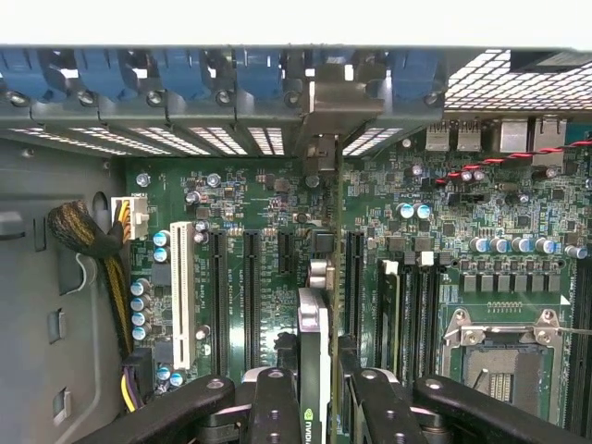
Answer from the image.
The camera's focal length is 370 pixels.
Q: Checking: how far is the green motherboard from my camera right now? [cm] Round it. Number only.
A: 22
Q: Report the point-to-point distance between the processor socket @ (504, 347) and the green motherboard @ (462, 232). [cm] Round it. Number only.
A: 8
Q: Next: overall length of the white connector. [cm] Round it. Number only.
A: 9
